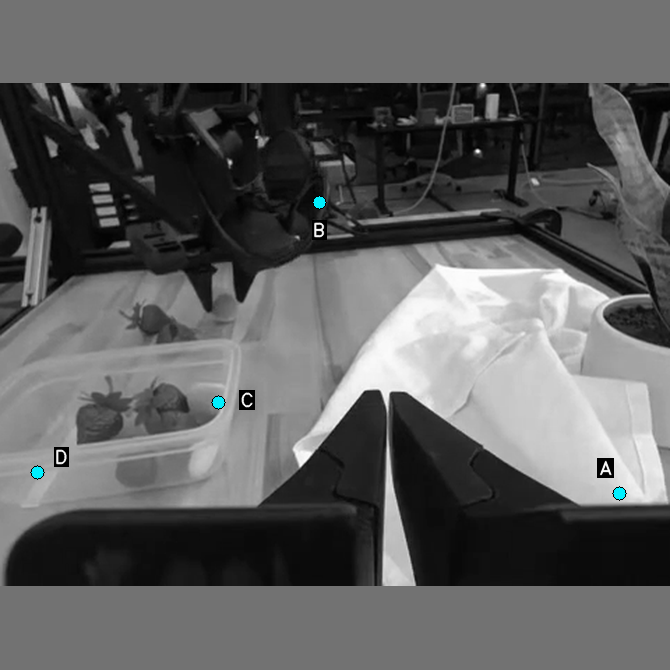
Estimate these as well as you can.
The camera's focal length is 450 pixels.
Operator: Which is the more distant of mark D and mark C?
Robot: Mark C.
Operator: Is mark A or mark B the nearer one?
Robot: Mark A.
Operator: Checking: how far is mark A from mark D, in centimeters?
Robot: 32.8 centimeters.
